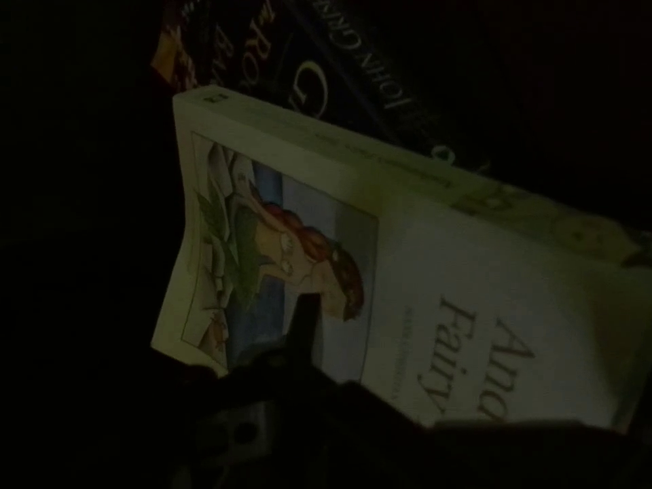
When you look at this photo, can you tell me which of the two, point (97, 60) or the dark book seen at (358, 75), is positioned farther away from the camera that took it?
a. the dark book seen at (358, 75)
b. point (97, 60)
b
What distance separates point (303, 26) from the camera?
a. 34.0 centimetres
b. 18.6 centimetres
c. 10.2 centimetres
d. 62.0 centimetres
b
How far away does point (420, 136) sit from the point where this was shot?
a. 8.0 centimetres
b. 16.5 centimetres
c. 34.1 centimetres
b
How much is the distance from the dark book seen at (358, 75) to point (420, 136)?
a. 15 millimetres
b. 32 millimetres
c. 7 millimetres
b
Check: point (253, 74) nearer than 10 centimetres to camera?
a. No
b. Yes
a
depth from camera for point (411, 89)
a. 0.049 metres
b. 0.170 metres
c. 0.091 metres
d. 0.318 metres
b
